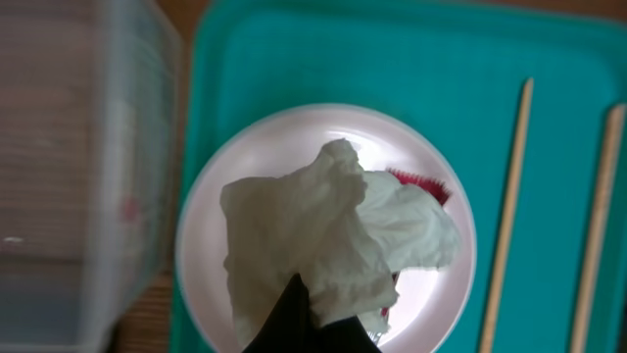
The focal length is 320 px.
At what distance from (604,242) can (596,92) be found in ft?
0.346

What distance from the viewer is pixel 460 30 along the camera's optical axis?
20.6 centimetres

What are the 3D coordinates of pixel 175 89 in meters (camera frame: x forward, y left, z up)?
(0.200, 0.087, 0.056)

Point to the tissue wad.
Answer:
(313, 235)

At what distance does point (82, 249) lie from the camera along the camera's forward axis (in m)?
0.212

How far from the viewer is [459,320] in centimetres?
22.6

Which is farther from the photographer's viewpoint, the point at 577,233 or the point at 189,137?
the point at 577,233

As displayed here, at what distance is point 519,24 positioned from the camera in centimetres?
20.0

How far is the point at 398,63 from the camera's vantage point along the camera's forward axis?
8.27 inches

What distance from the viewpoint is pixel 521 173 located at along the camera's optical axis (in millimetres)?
220

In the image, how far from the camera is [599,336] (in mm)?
224

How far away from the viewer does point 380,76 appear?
0.690ft

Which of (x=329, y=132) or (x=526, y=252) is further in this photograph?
(x=526, y=252)

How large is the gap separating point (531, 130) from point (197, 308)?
251 millimetres

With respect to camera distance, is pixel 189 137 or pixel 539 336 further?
pixel 539 336

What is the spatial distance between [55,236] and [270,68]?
7.20 inches

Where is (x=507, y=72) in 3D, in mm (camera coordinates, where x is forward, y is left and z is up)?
(214, -131, 72)

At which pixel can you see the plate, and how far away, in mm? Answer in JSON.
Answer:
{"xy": [285, 132], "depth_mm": 190}

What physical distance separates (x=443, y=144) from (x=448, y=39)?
6.9cm
